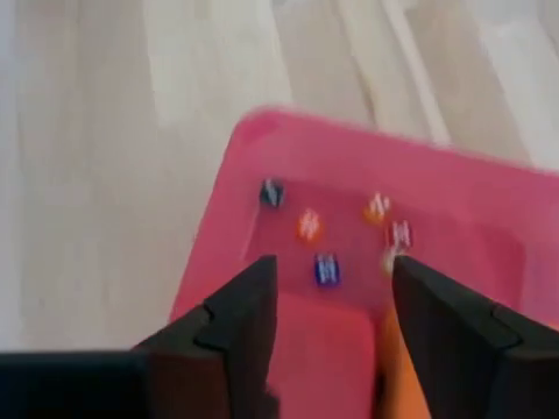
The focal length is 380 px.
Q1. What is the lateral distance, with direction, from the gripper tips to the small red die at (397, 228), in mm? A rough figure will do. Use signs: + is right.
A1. 47

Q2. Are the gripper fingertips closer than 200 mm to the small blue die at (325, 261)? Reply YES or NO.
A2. YES.

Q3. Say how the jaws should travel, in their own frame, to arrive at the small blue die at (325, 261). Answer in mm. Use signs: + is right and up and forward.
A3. 2, -54, 108

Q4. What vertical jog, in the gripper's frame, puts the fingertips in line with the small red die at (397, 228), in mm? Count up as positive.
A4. -38

